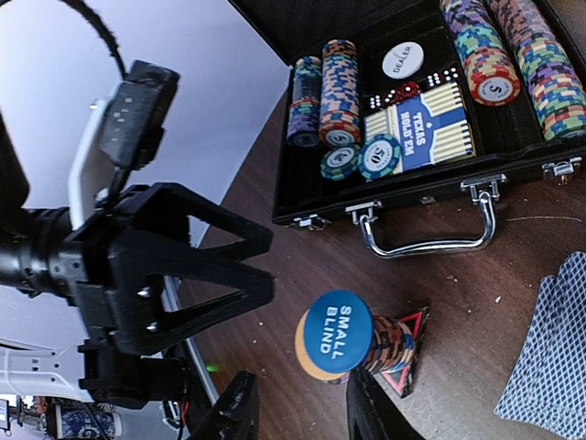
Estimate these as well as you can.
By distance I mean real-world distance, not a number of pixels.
Operator: Give me the direct distance from the spot at (249, 346) to the spot at (150, 45).
Robot: 41.0 centimetres
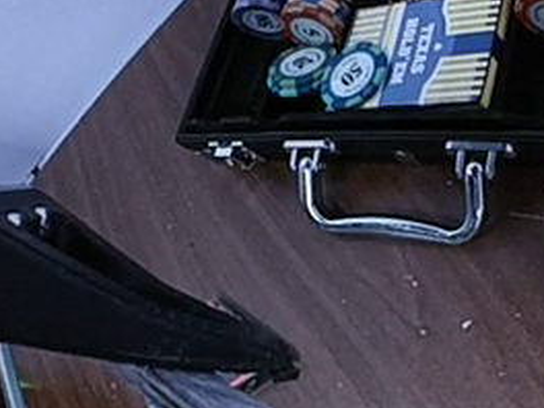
Operator: Give me the direct distance from the spot at (437, 349) to the spot at (483, 19).
Robot: 15.7 centimetres
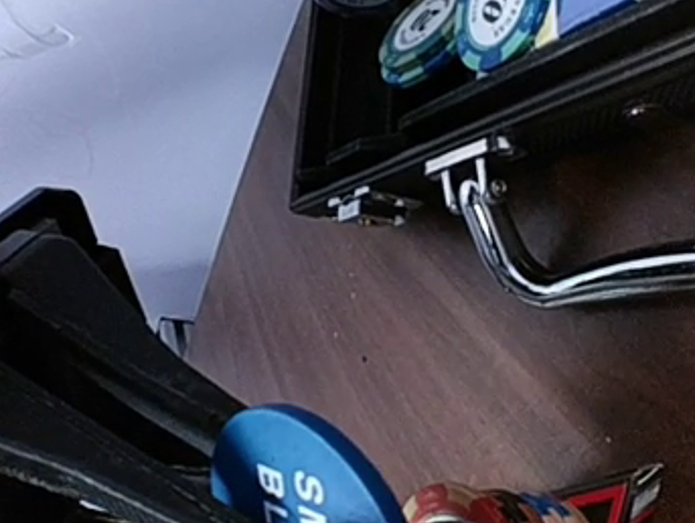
Operator: Give me the direct distance from the spot at (120, 509) to the spot at (90, 404).
Robot: 3.1 centimetres
